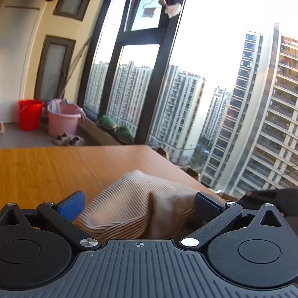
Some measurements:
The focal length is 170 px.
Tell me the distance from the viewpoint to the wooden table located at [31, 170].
29.0 cm
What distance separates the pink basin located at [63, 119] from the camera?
157.7 cm
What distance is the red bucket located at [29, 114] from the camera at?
153.2 cm
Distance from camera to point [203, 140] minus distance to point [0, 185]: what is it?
90.4 cm
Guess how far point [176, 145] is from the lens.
123.7 cm
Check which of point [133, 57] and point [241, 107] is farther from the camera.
point [133, 57]
